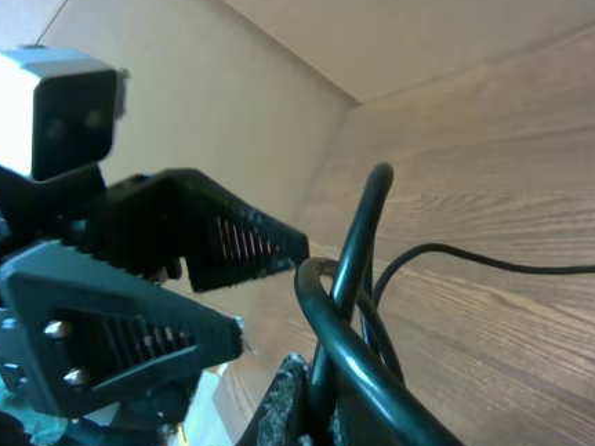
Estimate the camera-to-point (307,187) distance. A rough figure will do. I'd say 46 inches.
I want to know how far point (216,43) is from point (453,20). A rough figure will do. 23 inches or so.
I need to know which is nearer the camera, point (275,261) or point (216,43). Point (275,261) is closest.
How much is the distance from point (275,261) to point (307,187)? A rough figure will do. That's roughly 38 inches.
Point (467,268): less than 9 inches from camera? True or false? False
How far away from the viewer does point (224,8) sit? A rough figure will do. About 41 inches from the camera.
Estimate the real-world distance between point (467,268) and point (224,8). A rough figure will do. Around 33 inches.
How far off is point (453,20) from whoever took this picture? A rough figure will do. It's about 27 inches away.
